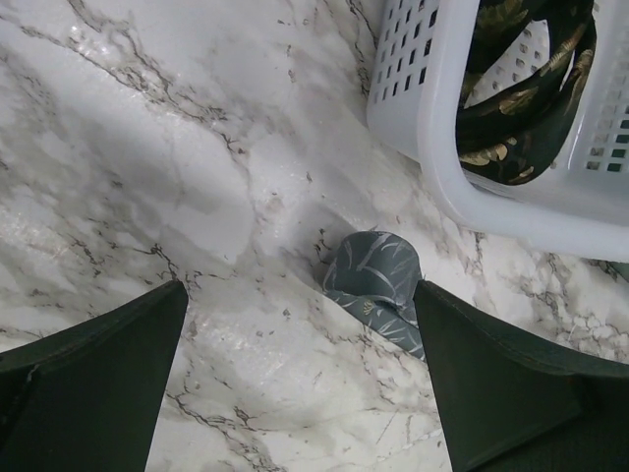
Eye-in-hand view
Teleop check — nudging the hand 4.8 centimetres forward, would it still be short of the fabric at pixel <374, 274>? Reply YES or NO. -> NO
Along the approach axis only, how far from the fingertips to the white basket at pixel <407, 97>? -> Roughly 6.6 centimetres.
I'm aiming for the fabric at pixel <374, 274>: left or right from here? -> Should be right.
